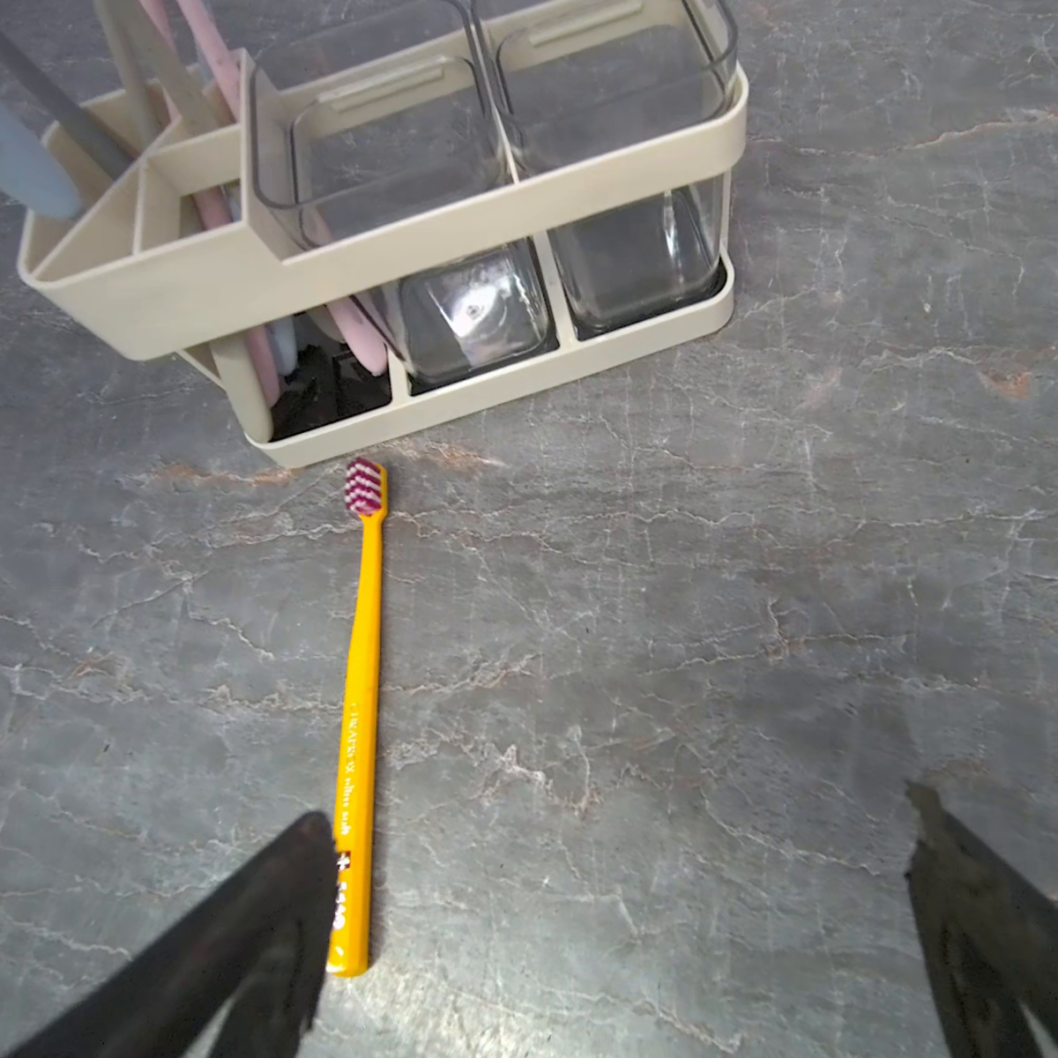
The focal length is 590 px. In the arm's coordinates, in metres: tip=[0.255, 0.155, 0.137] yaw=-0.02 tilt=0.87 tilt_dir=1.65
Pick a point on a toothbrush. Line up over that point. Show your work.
Toothbrush: pixel (364, 479)
Going straight down, the gripper lands at: (664, 815)
Error right in the image ≈ -0.123 m
Error up in the image ≈ 0.121 m
Image right, in the arm's axes = (cos(yaw), sin(yaw)) = (cos(-0.02), sin(-0.02)) = (1.000, -0.020)
Image up, in the arm's axes = (-sin(yaw), cos(yaw)) = (0.020, 1.000)
Move = error right × image right + error up × image up = -0.123 × (1.000, -0.020) + 0.121 × (0.020, 1.000) = (-0.121, 0.123) m
New position = tip + move = (0.255, 0.155) + (-0.121, 0.123) = (0.134, 0.278) m
Length of the move = √((-0.121)² + 0.123²) = 0.173 m
Lined up before moving (within 0.02 m)? 0.173 ≥ 0.02, so no
